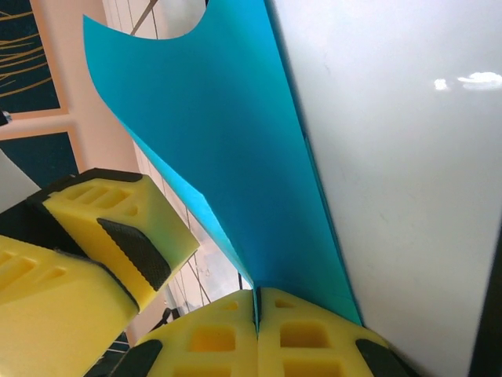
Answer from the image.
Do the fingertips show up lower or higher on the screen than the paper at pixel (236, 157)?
Lower.
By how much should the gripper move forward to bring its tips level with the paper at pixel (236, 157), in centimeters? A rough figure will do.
1 centimeter.
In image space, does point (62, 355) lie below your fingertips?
Yes.
